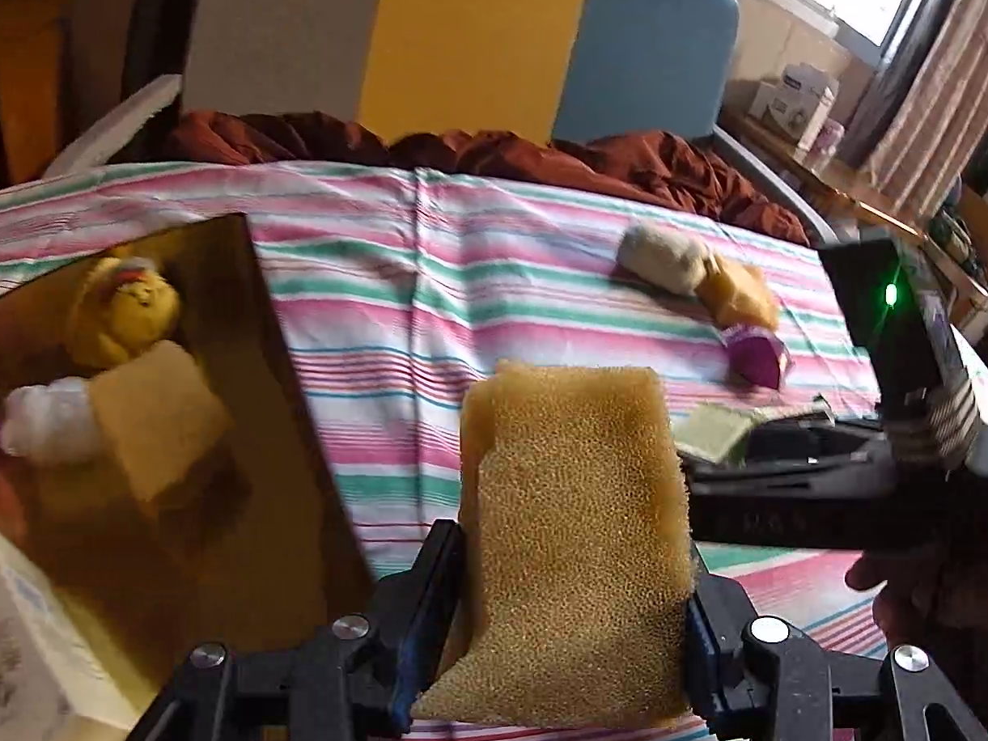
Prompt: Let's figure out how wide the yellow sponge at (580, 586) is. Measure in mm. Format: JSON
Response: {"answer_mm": 44}

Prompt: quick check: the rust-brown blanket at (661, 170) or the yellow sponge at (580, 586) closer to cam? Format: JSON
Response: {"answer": "yellow sponge"}

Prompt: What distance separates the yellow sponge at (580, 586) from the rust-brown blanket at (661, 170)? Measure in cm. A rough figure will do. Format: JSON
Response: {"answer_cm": 68}

